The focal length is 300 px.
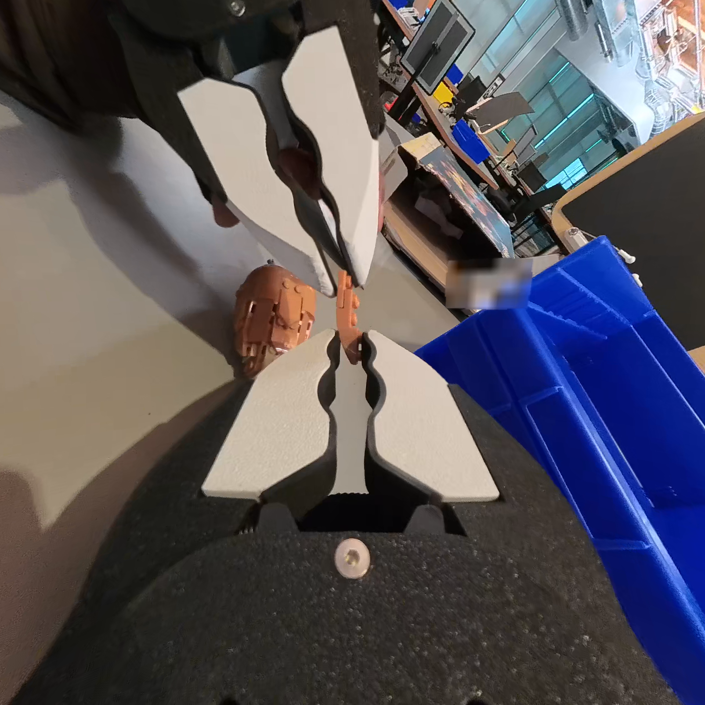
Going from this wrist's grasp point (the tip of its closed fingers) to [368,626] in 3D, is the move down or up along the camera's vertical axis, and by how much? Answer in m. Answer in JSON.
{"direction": "down", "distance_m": 0.048}

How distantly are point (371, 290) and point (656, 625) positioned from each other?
0.300m

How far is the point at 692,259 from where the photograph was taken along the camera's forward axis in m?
0.412

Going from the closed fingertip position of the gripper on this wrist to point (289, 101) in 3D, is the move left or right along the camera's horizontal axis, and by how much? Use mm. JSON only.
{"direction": "left", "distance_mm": 23}

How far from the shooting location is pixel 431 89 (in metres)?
1.678

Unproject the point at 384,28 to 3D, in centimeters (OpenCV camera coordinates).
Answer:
(30.1, -303.7, 276.9)

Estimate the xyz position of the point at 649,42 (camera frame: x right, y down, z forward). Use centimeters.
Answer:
(435.3, -454.6, 433.1)

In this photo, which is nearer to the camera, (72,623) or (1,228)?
(72,623)

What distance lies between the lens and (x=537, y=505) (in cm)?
6.3

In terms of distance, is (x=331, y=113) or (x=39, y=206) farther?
(x=39, y=206)

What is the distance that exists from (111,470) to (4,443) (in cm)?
3.7

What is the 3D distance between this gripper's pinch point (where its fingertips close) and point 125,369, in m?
0.119

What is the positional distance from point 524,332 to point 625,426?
29.3 centimetres

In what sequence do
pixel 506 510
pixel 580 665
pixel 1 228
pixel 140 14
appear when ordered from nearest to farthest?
pixel 580 665 < pixel 506 510 < pixel 140 14 < pixel 1 228

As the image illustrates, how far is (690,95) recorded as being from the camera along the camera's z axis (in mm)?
4306

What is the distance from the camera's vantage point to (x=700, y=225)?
1.352 ft

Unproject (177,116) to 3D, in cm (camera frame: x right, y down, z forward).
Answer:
(-6.5, -8.9, 11.1)

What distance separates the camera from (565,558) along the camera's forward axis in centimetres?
5.4

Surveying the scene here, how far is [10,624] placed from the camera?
0.326 ft

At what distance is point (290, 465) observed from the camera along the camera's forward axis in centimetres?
6.9

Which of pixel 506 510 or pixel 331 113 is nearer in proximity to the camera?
pixel 506 510

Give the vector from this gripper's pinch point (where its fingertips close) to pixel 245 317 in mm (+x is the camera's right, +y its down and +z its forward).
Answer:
(-63, -13, 32)

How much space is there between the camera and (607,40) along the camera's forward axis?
489.4 cm

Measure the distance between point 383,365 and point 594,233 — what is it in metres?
0.566

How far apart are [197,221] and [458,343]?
21.8 cm

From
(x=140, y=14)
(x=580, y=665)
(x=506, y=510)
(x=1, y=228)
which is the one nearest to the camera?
(x=580, y=665)

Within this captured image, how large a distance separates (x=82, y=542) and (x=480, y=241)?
0.633m
